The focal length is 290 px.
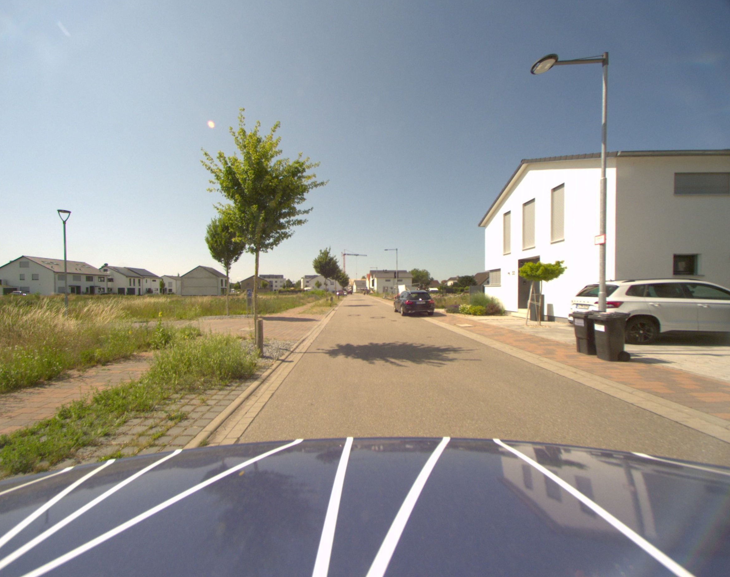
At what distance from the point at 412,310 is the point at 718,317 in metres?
10.2

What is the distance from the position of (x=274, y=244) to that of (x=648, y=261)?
1164 centimetres

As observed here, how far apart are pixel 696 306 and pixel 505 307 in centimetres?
915

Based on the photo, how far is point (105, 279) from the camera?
7346cm

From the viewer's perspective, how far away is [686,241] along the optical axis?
381 inches

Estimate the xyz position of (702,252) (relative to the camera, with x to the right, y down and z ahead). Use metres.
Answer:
(10.71, -1.12, 9.72)

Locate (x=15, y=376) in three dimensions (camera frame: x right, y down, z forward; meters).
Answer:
(-5.32, 1.34, 4.03)

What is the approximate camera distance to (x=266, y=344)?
27.9 feet

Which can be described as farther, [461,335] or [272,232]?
[461,335]

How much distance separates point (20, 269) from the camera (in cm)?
6019

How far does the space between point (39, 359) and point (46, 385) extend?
0.66m

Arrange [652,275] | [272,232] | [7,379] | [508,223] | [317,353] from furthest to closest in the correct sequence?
[508,223]
[652,275]
[317,353]
[272,232]
[7,379]

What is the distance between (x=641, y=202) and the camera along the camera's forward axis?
966cm

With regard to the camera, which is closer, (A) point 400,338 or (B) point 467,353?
(B) point 467,353

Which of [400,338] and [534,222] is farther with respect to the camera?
[534,222]

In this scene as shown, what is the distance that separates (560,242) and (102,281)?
324 ft

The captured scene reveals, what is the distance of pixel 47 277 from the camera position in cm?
6050

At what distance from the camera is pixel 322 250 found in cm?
2847

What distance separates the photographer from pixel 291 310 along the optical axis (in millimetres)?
21850

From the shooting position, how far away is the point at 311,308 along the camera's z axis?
79.3 feet

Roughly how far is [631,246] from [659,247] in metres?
0.90

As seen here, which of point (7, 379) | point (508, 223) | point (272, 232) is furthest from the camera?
point (508, 223)

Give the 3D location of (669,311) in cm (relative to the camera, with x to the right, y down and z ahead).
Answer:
(719, 55, 716)
